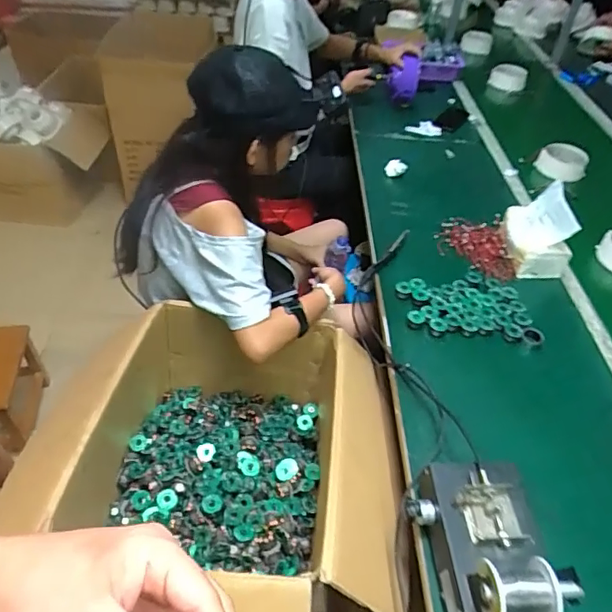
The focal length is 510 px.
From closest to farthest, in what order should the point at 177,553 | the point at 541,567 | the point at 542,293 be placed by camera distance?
the point at 177,553 → the point at 541,567 → the point at 542,293

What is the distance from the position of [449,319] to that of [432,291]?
8.6 centimetres

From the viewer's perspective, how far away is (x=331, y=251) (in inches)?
54.65

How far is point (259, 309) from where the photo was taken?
954 mm

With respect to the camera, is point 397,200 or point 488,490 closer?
point 488,490

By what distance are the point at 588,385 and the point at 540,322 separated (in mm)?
153

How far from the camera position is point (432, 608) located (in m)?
0.65

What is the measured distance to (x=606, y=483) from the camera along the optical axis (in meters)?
0.80

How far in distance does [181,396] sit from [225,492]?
31.4 centimetres

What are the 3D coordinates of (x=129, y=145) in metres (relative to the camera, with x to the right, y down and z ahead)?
(-0.773, -0.704, 2.250)

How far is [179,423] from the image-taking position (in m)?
1.05

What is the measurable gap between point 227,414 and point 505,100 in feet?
5.77

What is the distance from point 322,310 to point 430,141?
871 millimetres

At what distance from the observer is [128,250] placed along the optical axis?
1127 mm

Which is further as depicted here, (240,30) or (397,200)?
(240,30)

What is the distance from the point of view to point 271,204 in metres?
1.86

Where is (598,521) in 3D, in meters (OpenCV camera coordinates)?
(0.440, 0.325, 0.773)

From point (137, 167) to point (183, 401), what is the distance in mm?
1545

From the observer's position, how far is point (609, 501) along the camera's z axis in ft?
2.58

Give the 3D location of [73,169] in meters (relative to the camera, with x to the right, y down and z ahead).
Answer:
(-1.042, -0.611, 2.303)

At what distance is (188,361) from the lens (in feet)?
3.60

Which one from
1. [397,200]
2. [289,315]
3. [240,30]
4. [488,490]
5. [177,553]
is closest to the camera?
[177,553]

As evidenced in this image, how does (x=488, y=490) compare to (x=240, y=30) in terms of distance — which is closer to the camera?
(x=488, y=490)
